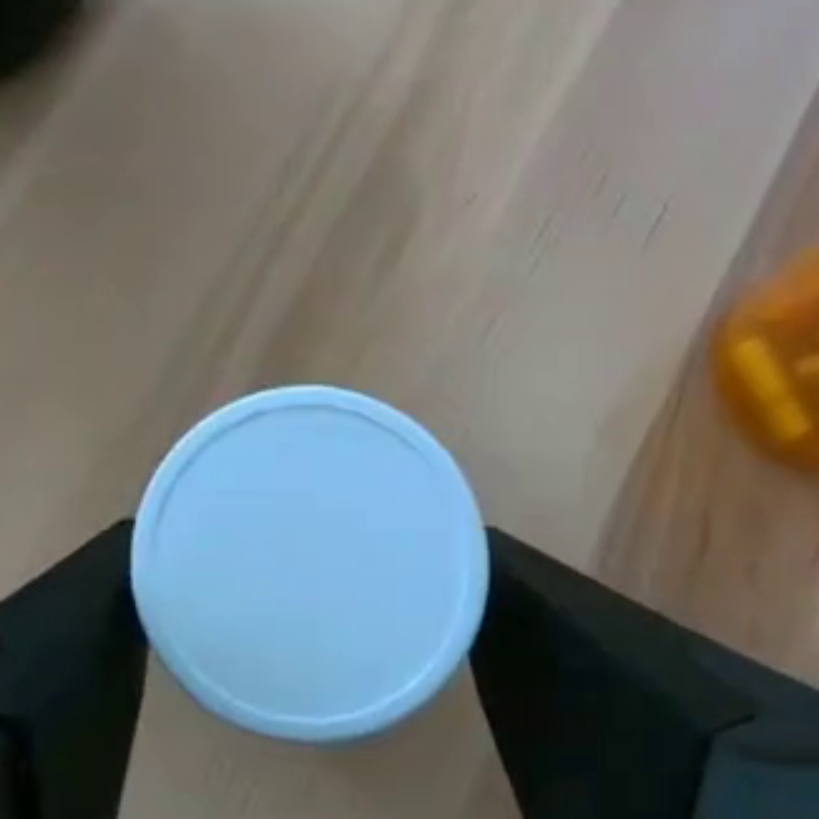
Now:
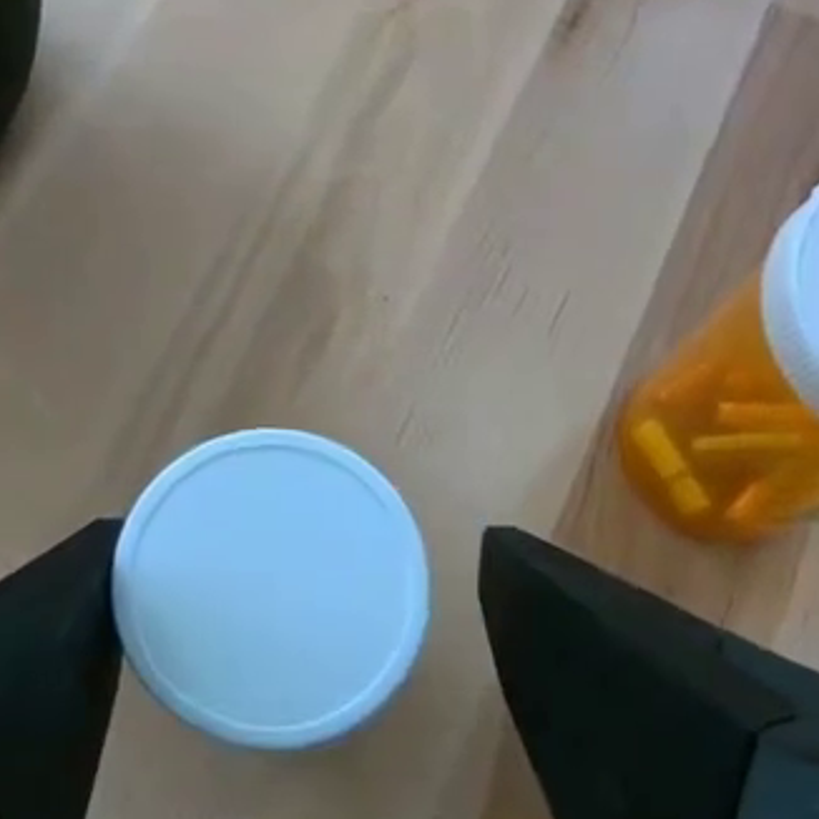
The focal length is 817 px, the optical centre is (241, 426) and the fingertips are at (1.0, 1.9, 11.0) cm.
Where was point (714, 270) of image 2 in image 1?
out of view
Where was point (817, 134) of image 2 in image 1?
out of view
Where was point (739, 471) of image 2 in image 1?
out of view
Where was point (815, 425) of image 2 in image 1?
out of view
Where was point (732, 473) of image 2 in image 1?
out of view
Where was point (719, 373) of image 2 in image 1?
out of view
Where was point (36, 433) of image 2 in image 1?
[98, 331]
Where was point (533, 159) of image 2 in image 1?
[638, 59]
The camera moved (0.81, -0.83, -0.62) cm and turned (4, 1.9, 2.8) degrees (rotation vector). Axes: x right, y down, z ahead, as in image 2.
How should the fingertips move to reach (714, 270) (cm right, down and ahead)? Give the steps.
In image 1: out of view, so can't triangulate
Estimated depth ≈ 17.3 cm
Right of the camera = (x - centre x) × depth / focal length = (714 - 241) × 17.3 / 817 = 10.0 cm
Down from the camera = (y - centre y) × depth / focal length = (270 - 426) × 17.3 / 817 = -3.3 cm
Offset = (right, down, depth) - fingertips = (10.0, -3.3, 17.3) - (1.0, 1.9, 11.0) = (9.0, -5.2, 6.3) cm
Would closing now pinch that exact spot? no
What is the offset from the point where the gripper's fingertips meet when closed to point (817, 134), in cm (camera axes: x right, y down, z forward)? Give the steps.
In image 1: out of view, so can't triangulate
Estimated depth ≈ 18.1 cm
Right of the camera ≈ 13.0 cm
Down from the camera ≈ -6.6 cm
Offset = (right, down, depth) - fingertips = (13.0, -6.6, 18.1) - (1.0, 1.9, 11.0) = (12.0, -8.5, 7.1) cm
Would closing now pinch that exact spot? no
